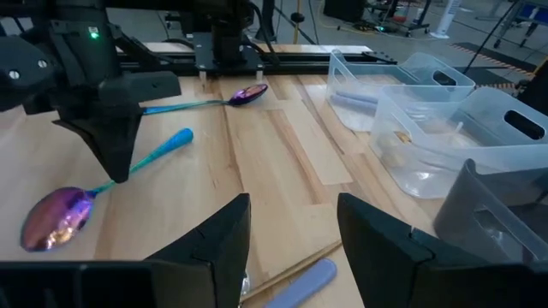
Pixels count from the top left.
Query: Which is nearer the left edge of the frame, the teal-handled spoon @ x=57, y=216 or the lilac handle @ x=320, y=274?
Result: the teal-handled spoon
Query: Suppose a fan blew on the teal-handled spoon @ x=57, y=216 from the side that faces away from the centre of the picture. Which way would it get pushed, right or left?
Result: right
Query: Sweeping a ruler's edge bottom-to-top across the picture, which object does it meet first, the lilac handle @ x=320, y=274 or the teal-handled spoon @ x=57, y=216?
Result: the lilac handle
